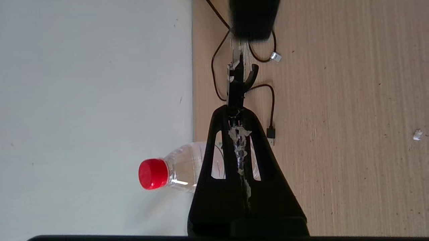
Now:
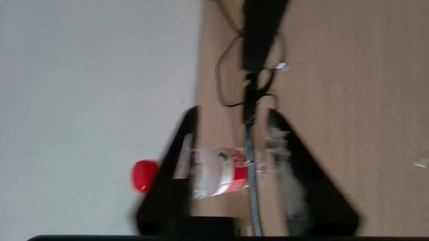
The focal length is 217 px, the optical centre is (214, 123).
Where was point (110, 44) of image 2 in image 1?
[105, 50]
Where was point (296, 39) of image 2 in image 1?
[287, 28]
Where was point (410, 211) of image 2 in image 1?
[411, 184]
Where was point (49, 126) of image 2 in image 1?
[54, 136]
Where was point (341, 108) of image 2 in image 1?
[336, 91]
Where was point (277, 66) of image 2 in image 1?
[271, 56]
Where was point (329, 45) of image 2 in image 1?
[320, 30]
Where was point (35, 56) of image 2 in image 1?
[34, 69]
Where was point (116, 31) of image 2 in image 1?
[109, 38]
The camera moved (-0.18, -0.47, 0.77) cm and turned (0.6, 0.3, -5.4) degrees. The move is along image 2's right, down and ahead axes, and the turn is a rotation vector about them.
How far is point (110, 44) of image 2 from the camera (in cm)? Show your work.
In image 1: (105, 50)
Lens distortion: small
With the camera's turn undone = (105, 50) rotated by (-0.6, -0.3, 5.4) degrees = (111, 42)
Parallax in y = 42 − 44 = -2 px, too small to triangulate
Estimated depth ≈ 40.7 cm
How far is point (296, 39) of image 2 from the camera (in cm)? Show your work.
In image 1: (287, 28)
Lens distortion: small
With the camera's turn undone = (287, 28) rotated by (-0.6, -0.3, 5.4) degrees = (294, 38)
Parallax in x = 294 − 296 = -2 px, too small to triangulate
Estimated depth ≈ 37.7 cm
